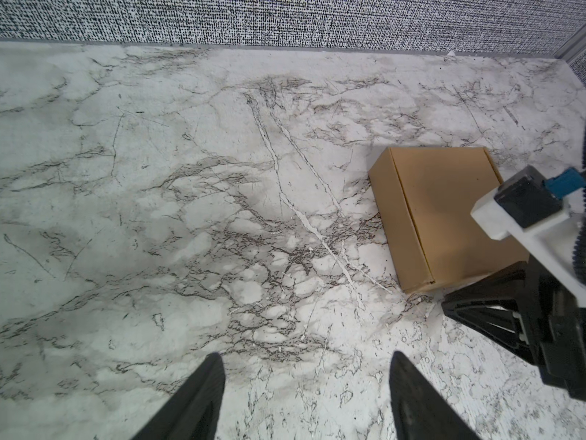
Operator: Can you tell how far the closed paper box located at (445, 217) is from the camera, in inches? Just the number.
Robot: 10.1
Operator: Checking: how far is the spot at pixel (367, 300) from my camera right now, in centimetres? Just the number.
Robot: 26.1
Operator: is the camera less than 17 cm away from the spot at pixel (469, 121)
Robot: no
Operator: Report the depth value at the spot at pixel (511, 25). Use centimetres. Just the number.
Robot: 48.8
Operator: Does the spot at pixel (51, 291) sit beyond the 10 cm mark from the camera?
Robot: yes
